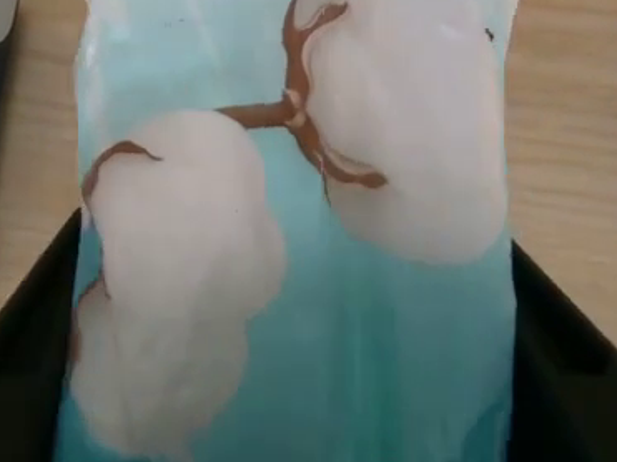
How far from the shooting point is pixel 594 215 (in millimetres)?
163

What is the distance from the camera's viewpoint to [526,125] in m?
0.170

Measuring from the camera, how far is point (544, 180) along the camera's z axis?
165 mm

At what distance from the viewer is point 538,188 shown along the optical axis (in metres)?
0.164

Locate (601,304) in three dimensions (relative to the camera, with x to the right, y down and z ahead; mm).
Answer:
(76, 20, 154)

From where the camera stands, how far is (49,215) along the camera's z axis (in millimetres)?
147

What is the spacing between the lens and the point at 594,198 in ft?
0.539

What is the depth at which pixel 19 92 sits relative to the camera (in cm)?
15.8

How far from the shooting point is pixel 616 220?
163 mm

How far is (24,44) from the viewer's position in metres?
0.163

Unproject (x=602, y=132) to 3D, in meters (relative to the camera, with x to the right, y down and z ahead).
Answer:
(0.085, -0.029, 0.172)

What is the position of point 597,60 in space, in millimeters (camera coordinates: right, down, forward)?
(87, -52, 179)

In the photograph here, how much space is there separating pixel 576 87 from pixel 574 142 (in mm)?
19
